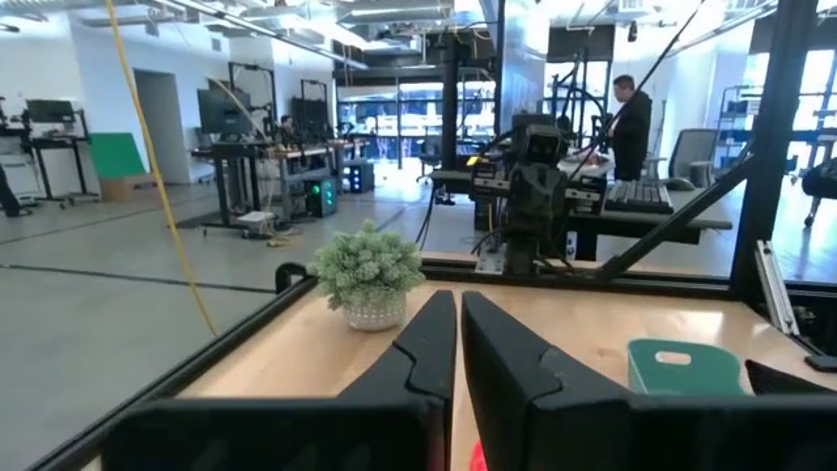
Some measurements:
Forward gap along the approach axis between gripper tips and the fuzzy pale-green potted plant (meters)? 0.397 m
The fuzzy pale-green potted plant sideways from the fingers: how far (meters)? Left 0.085 m
